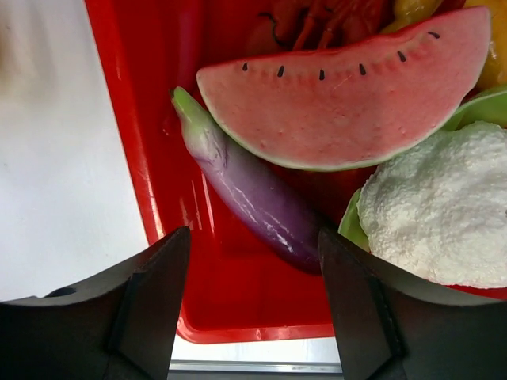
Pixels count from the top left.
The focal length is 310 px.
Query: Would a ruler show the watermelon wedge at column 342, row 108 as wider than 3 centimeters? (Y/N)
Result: Y
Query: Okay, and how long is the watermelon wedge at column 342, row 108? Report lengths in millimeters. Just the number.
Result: 131
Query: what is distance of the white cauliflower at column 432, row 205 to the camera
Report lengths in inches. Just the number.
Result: 6.7
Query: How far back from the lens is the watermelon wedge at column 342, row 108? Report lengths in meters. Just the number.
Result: 0.156
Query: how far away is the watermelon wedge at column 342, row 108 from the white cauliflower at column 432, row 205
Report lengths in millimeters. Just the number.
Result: 74
